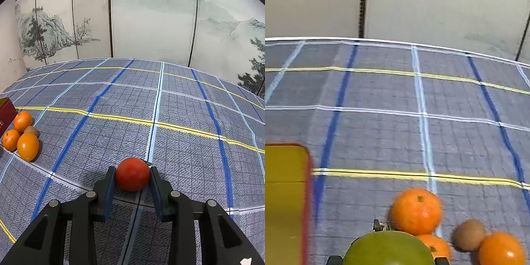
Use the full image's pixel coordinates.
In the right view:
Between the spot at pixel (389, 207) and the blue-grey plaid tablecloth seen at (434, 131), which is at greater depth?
the blue-grey plaid tablecloth seen at (434, 131)
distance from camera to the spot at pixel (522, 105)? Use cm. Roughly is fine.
approximately 43 cm
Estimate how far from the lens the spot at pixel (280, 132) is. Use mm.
approximately 317 mm
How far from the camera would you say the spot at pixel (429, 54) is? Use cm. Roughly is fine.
approximately 53 cm
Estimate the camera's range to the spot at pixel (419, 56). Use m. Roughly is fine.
approximately 0.51 m
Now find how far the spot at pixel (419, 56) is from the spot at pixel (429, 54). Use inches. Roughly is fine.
approximately 1 in
